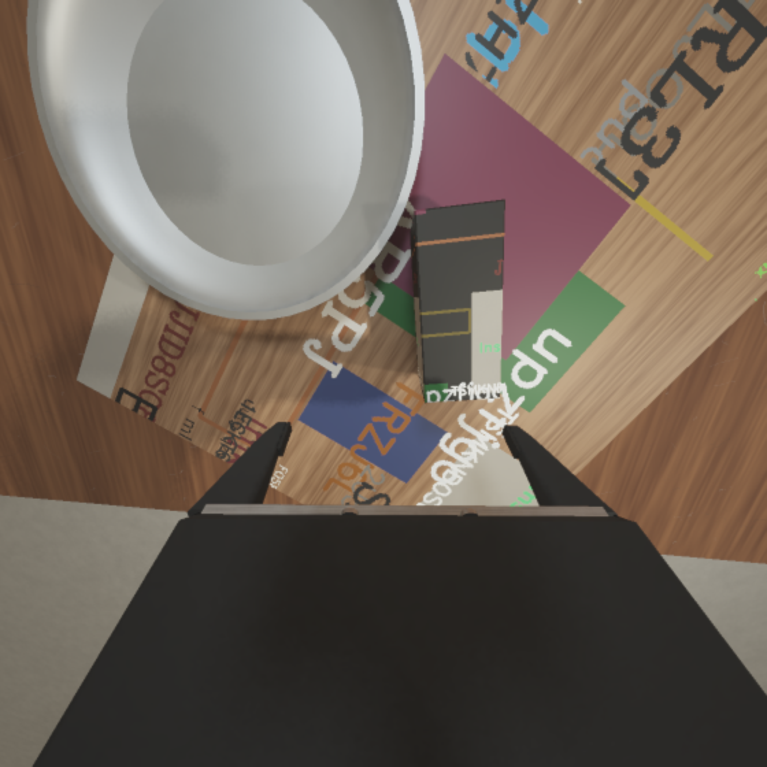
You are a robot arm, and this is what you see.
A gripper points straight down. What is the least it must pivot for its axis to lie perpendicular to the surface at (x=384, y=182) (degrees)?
27
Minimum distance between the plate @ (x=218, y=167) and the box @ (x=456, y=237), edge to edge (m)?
0.007
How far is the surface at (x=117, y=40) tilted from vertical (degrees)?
70
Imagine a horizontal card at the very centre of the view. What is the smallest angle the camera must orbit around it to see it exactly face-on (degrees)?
18
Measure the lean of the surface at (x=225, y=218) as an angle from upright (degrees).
90
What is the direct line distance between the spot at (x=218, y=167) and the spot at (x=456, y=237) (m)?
0.147
